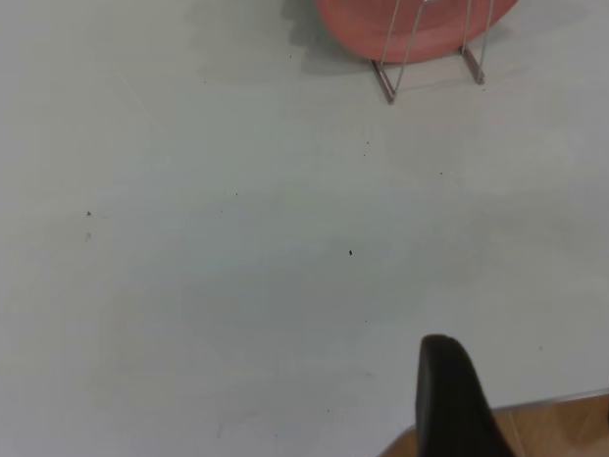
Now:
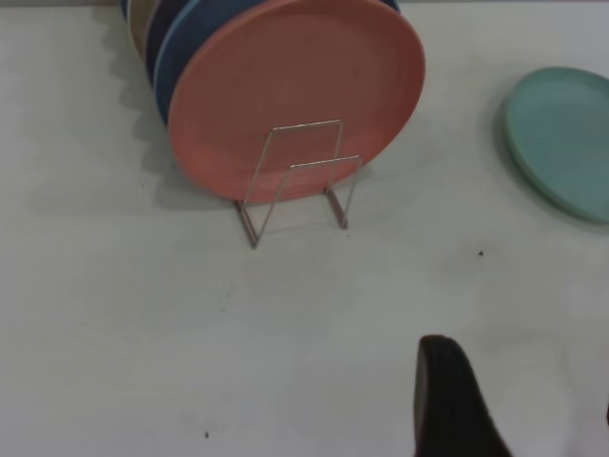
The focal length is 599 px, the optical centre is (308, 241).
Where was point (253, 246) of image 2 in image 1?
[390, 102]
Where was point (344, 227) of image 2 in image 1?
[480, 82]
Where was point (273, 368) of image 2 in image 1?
[411, 201]
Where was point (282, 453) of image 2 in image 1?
[421, 268]
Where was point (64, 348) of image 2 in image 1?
[233, 184]
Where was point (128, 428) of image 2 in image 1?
[287, 244]
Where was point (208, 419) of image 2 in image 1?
[353, 240]
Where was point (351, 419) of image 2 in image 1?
[486, 243]
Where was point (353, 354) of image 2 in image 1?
[488, 190]
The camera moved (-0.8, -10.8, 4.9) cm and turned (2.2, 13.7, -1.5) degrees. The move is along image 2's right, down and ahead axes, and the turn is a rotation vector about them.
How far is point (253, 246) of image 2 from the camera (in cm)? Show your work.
Same point in image 1: (390, 102)
Lens distortion: small
Corrected for the turn = (390, 102) rotated by (-2.2, -13.7, 1.5) degrees = (249, 127)
Parallax in y = 127 - 246 = -119 px
Pixels from centre = 127 - 241 = -114 px
Depth = (focal length * move down - pixels from centre * move ahead) / parallax = (599 * (-10.8) - (-114) * 4.9) / (-119) = (-6469.2 - (-558.6)) / (-119) = -5910.6 / (-119) = 49.7 cm
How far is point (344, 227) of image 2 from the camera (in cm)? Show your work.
Same point in image 1: (480, 82)
Lens distortion: small
Corrected for the turn = (480, 82) rotated by (-2.2, -13.7, 1.5) degrees = (335, 115)
Parallax in y = 115 - 227 = -112 px
Pixels from centre = 115 - 241 = -126 px
Depth = (focal length * move down - pixels from centre * move ahead) / parallax = (599 * (-10.8) - (-126) * 4.9) / (-112) = (-6469.2 - (-617.4)) / (-112) = -5851.8 / (-112) = 52.2 cm
